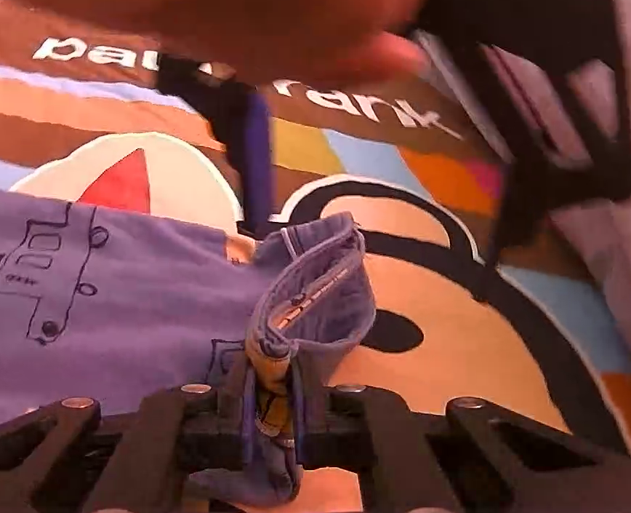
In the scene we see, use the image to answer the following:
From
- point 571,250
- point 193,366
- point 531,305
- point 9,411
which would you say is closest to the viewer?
point 9,411

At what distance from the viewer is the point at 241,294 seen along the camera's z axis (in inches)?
9.39

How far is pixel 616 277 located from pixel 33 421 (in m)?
0.296

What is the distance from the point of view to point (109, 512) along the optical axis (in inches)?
2.21

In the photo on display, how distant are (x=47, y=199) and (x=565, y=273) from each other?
315 millimetres

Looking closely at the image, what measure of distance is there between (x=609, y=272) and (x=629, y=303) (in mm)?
31

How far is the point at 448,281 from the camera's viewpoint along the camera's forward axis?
299 millimetres

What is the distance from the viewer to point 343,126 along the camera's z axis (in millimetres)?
445

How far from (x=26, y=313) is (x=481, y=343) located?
20.7 cm

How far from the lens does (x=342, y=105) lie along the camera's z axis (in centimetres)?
48.4

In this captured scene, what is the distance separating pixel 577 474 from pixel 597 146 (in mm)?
102

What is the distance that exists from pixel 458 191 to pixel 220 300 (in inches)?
9.18

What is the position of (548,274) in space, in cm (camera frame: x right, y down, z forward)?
(15.1, 1.3, 33.0)

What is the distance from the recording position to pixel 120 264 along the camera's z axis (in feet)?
0.758

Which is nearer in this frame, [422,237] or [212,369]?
[212,369]

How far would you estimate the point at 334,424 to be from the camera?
9.6cm

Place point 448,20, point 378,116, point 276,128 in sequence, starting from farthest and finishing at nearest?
point 378,116 → point 276,128 → point 448,20

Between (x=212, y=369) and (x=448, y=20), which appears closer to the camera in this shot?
(x=448, y=20)

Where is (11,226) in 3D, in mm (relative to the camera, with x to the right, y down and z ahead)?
(-141, -13, 225)

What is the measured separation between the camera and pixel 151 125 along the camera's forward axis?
0.360m

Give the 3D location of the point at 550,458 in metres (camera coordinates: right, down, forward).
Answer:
(0.037, 0.032, 0.076)

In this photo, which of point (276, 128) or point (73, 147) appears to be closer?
point (73, 147)

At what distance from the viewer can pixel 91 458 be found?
0.077 meters
